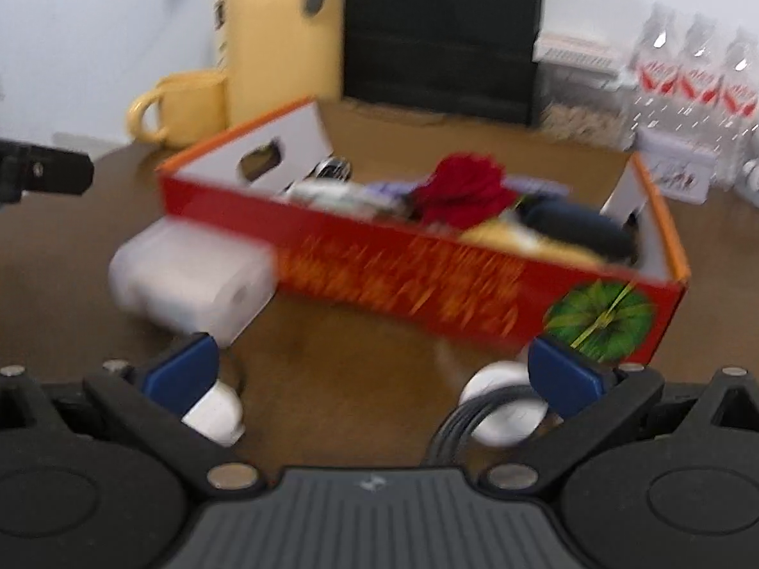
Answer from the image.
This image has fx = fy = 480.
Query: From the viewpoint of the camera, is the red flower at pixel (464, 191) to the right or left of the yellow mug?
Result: right
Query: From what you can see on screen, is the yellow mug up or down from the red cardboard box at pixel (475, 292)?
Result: up
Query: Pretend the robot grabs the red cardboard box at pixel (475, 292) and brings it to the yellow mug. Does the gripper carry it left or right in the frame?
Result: left
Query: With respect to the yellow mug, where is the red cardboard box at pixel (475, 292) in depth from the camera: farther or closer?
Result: closer
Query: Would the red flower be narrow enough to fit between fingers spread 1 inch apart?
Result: no
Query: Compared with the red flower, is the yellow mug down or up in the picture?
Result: up
